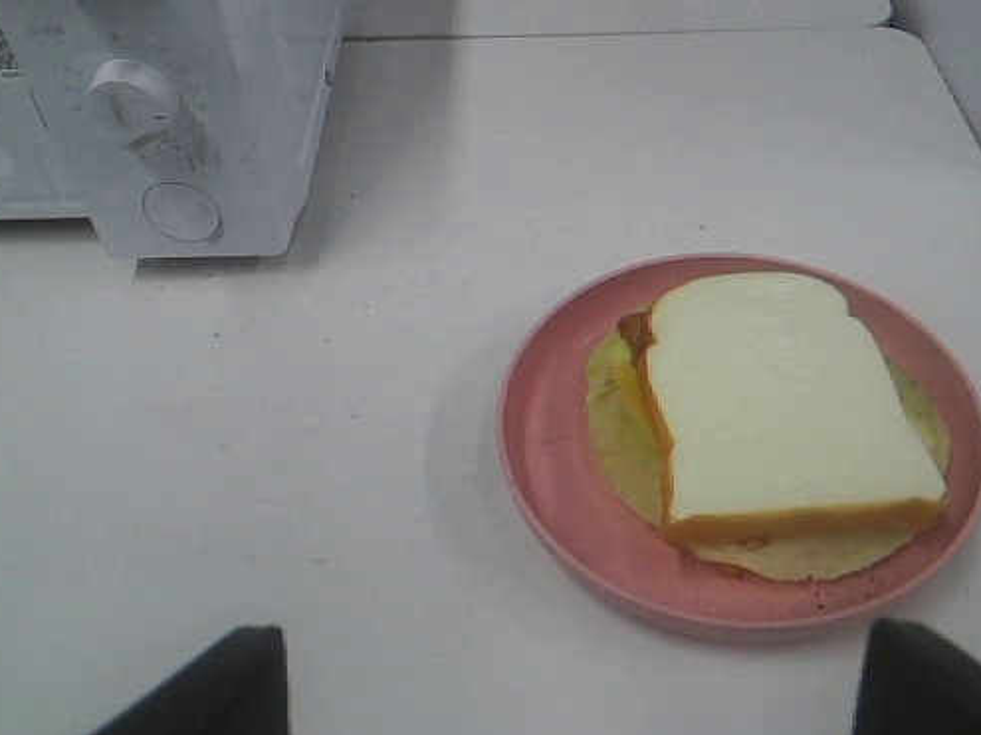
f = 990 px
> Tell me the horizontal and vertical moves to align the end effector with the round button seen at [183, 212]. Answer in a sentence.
Move 18 centimetres left and 0 centimetres up to align with the round button seen at [183, 212].
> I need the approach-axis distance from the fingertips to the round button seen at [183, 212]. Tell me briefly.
Around 40 centimetres forward.
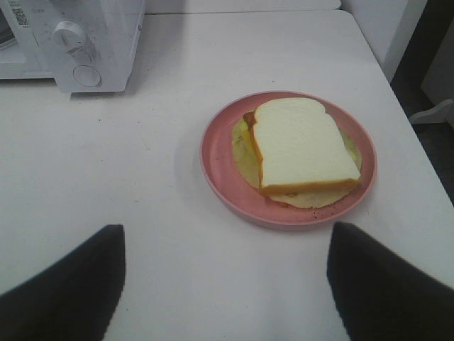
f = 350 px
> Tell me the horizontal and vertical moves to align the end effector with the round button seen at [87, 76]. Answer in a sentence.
Move 18 centimetres left and 0 centimetres up to align with the round button seen at [87, 76].
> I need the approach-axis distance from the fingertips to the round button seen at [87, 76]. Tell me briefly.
Around 40 centimetres forward.
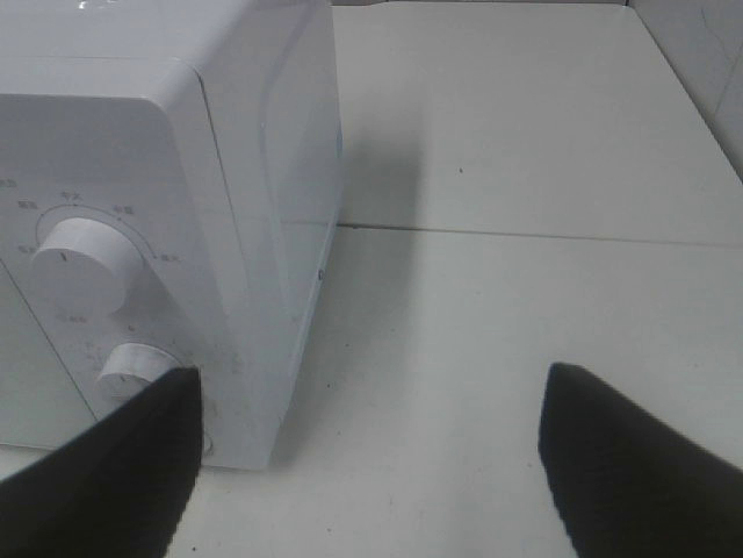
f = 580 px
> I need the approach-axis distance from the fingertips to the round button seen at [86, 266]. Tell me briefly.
Around 10 centimetres forward.
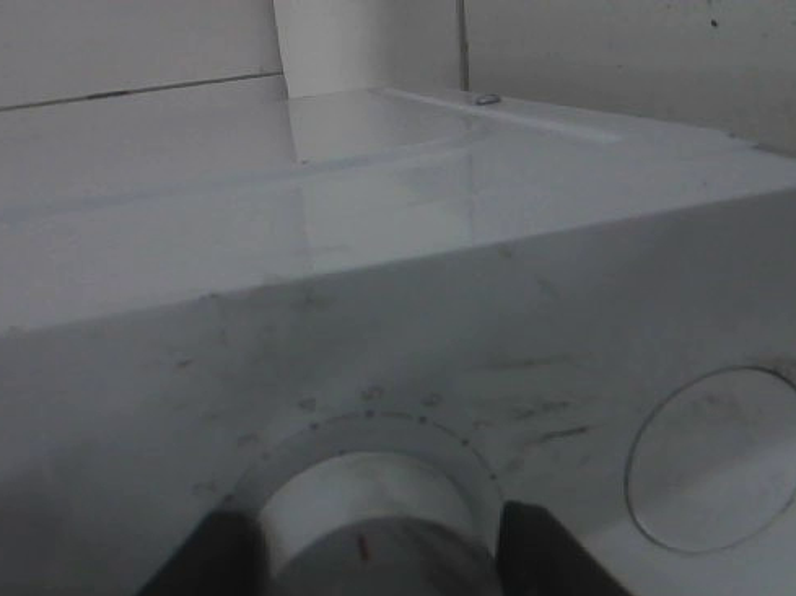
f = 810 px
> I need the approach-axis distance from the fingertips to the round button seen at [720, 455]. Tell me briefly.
Around 2 centimetres forward.
